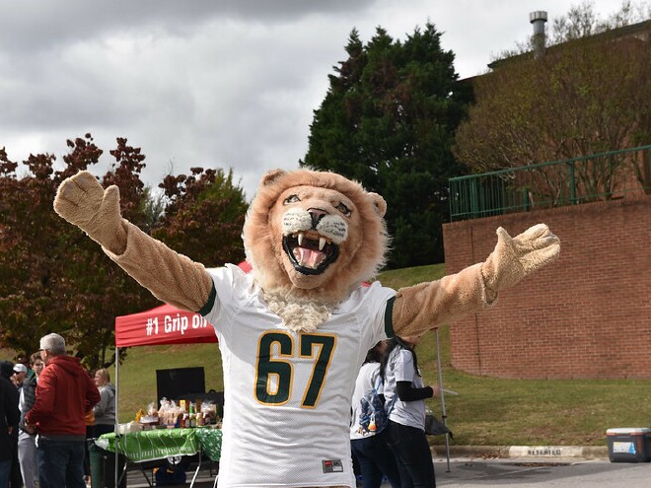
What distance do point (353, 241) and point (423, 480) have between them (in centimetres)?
343

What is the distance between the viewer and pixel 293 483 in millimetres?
4159

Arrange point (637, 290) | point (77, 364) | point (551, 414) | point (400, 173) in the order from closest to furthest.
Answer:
1. point (77, 364)
2. point (551, 414)
3. point (637, 290)
4. point (400, 173)

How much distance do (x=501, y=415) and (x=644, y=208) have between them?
5.82 m

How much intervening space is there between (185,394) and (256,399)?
10767 millimetres

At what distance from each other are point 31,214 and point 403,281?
12468 millimetres

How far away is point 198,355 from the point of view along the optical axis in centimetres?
2796

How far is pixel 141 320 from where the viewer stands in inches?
462

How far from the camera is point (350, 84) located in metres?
36.8

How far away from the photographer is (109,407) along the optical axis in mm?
13030

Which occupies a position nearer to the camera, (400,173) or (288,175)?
(288,175)

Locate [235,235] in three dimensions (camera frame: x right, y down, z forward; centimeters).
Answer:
(-185, -18, 2036)

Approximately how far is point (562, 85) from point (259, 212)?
61.6 feet

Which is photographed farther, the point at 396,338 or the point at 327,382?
the point at 396,338

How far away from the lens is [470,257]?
22.0 meters

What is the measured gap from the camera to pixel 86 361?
19.5 meters

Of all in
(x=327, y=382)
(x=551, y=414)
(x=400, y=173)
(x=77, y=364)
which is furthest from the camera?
(x=400, y=173)

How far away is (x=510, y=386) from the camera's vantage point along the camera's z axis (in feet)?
62.5

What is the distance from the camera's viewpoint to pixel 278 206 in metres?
4.75

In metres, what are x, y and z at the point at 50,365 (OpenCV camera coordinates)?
(-2.56, 1.13, 9.25)

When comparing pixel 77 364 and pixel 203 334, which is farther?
pixel 203 334

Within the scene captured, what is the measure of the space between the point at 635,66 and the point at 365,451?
1627cm

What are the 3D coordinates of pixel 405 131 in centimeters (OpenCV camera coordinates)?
(267, -374, 3305)
